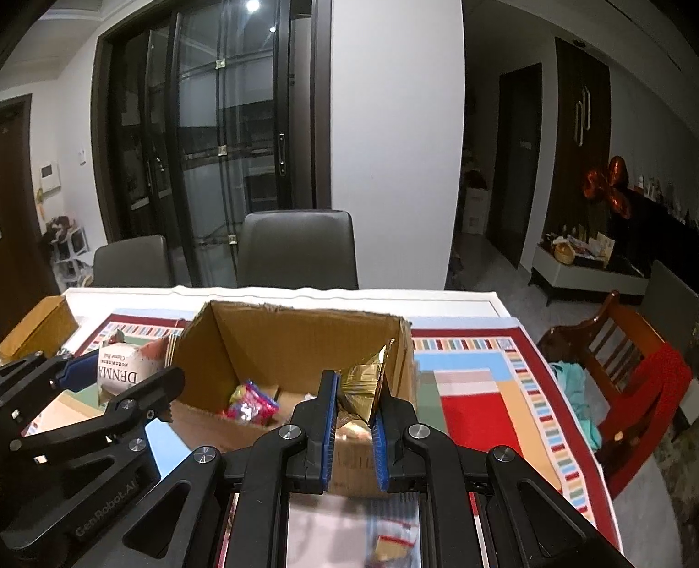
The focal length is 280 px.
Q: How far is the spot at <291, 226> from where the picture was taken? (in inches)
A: Looks like 34.4 inches.
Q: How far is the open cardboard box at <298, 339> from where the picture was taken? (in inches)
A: Looks like 12.5 inches.
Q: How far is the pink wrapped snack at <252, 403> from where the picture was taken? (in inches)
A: Looks like 12.0 inches.
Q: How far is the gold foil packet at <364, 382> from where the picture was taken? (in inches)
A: Looks like 3.9 inches.
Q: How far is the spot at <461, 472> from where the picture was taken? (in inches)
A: Looks like 2.1 inches.
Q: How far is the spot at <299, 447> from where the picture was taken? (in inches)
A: Looks like 2.7 inches.
